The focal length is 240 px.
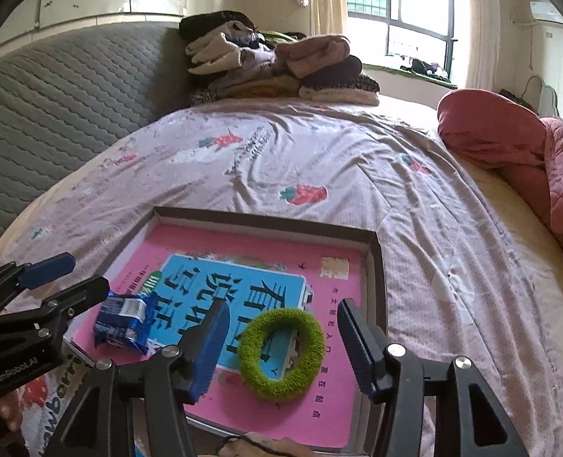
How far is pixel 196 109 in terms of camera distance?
868mm

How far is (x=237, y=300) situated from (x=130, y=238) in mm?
177

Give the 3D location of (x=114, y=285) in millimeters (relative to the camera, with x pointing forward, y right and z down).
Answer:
(237, -206, 66)

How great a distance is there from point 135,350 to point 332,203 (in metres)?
0.317

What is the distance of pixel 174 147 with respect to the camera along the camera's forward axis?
54.6 centimetres

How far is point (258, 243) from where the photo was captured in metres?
0.287

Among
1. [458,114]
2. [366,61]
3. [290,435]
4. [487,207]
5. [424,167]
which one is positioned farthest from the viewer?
[366,61]

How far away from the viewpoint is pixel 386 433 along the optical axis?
0.131 ft

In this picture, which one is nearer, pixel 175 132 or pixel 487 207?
pixel 487 207

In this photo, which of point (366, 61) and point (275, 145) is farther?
point (366, 61)

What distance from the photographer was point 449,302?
198 millimetres

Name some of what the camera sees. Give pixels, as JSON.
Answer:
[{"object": "fuzzy green hair ring", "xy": [282, 353]}]

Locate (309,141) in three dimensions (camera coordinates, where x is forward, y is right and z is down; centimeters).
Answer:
(52.7, 6.4, -20.3)

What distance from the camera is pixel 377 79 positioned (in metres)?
2.109

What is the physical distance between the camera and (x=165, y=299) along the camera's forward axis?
22.4 centimetres

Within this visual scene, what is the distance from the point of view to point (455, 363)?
0.058 m

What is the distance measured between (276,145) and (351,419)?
0.507 m

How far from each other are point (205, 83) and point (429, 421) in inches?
58.37
